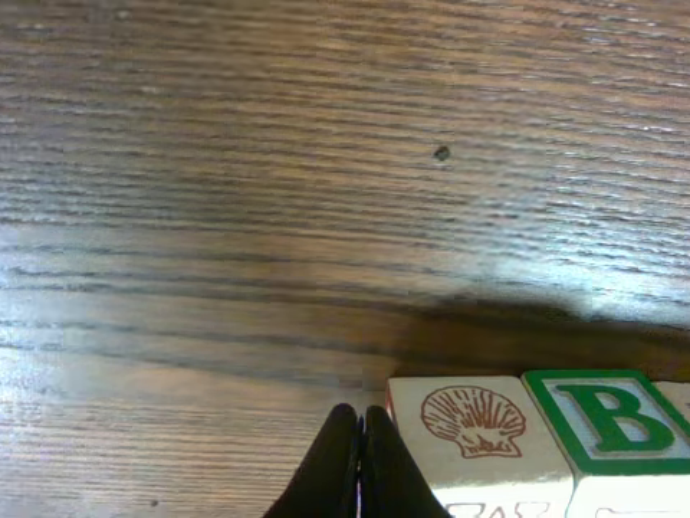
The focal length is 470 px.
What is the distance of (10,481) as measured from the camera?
0.116 meters

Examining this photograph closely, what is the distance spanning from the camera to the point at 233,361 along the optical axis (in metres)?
0.104

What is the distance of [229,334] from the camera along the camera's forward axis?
3.97 inches

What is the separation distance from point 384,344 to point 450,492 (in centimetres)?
3.3

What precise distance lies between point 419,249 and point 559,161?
0.032m

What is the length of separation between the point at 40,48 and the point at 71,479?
0.099 meters

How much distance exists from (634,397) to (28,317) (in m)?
0.131

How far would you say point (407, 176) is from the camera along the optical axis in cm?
8.8

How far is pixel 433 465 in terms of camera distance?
8.5 centimetres

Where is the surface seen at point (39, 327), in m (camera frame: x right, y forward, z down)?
(-0.064, 0.098, 0.014)

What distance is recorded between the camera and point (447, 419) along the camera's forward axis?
0.312 ft

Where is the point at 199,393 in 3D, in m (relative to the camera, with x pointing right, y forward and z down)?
(-0.033, 0.107, 0.031)

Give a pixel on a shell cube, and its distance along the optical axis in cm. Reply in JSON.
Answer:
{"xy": [479, 423], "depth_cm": 9.4}

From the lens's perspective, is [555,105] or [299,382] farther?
[299,382]

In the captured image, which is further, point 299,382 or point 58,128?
point 299,382

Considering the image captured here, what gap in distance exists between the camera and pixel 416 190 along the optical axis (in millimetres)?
89

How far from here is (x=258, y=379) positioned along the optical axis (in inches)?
4.18

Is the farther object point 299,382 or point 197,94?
point 299,382
